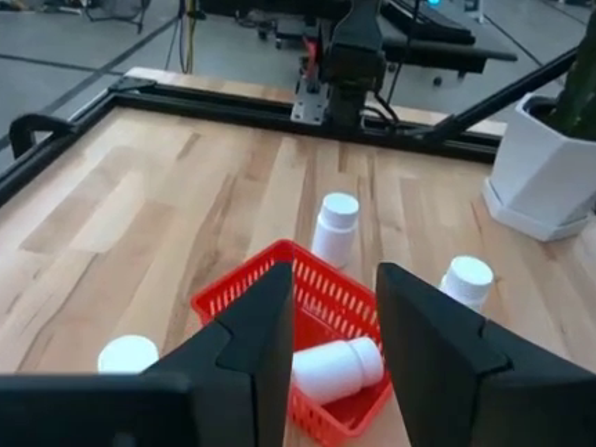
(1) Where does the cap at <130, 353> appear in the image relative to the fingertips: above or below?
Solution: below
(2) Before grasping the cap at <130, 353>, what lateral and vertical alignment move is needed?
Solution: 4.4 inches left, 5.0 inches down
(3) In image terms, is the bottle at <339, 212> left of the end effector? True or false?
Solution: false
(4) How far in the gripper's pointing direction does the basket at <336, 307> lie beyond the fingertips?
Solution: 9.3 inches
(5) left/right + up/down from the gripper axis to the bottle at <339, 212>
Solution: 1.2 inches right, 3.9 inches down
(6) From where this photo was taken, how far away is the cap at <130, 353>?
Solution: 10.9 inches
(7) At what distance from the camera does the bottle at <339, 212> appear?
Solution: 16.8 inches
